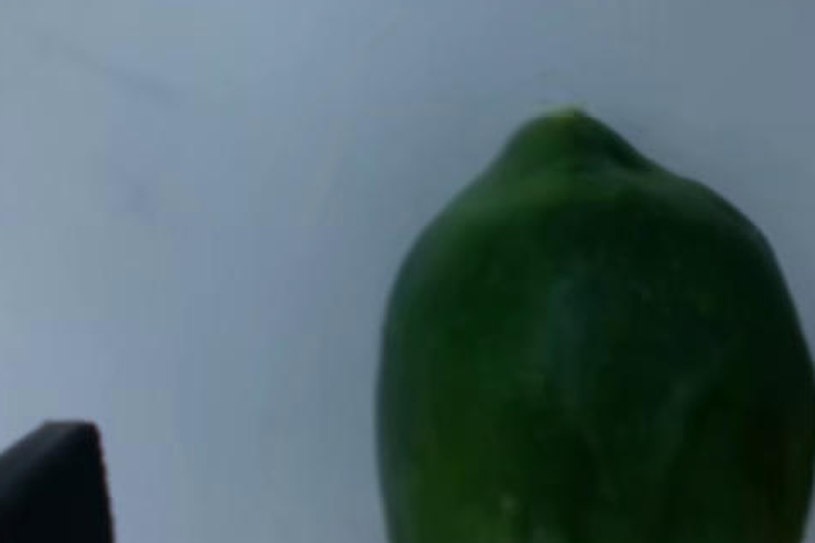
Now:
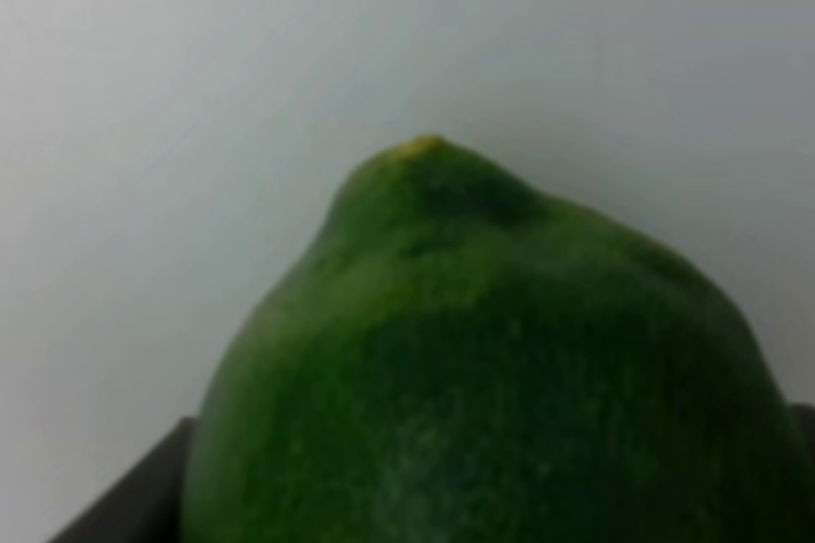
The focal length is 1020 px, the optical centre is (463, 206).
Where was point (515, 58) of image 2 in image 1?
[625, 66]
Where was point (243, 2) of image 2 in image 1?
[437, 3]
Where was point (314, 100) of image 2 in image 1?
[476, 80]
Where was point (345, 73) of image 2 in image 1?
[501, 63]
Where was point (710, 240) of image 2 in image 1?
[755, 222]
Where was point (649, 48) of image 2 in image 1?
[725, 70]
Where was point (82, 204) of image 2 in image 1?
[300, 136]
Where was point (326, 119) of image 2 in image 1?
[483, 94]
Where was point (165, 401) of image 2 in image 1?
[336, 290]
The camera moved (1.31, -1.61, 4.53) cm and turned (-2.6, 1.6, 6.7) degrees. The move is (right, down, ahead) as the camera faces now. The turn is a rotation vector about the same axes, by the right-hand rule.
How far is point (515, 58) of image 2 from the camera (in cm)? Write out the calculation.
Match in image 1: (625, 66)
Lens distortion: small
With the camera's turn undone = (625, 66) rotated by (2.6, -1.6, -6.7) degrees = (577, 3)
Shift in x = 577 − 515 = 62 px
Pixels from centre = 577 − 463 = 114 px
Depth = (focal length × move right − pixels from centre × move ahead) ÷ shift = (1020 × 1.31 − 114 × 4.53) ÷ 62 = (1336.2 − 516.42) ÷ 62 = 819.78 ÷ 62 = 13.2 cm
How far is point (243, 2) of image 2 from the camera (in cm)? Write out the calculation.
Match in image 1: (437, 3)
Lens distortion: small
With the camera's turn undone = (437, 3) rotated by (2.6, -1.6, -6.7) degrees = (382, -40)
Shift in x = 382 − 243 = 139 px
Pixels from centre = 382 − 463 = -81 px
Depth = (focal length × move right − pixels from centre × move ahead) ÷ shift = (1020 × 1.31 − (-81) × 4.53) ÷ 139 = (1336.2 − (-366.93)) ÷ 139 = 1703.13 ÷ 139 = 12.3 cm
